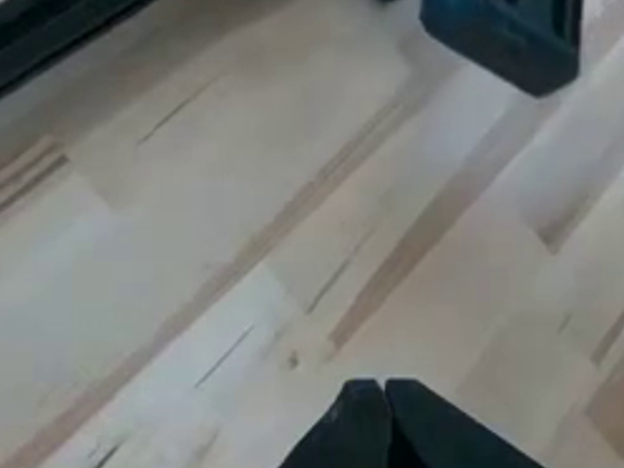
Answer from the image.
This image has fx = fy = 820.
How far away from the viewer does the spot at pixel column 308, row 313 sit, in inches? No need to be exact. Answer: Looks like 12 in.
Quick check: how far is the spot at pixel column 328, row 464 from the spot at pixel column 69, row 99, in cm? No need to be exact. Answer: Estimated: 23 cm.
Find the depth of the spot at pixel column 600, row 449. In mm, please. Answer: It's roughly 337 mm from the lens.
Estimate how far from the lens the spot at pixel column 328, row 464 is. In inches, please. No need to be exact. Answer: I'd estimate 3 in.
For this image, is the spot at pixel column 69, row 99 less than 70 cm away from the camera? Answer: yes
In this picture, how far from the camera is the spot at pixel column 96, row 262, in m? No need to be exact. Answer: Close to 0.27 m.
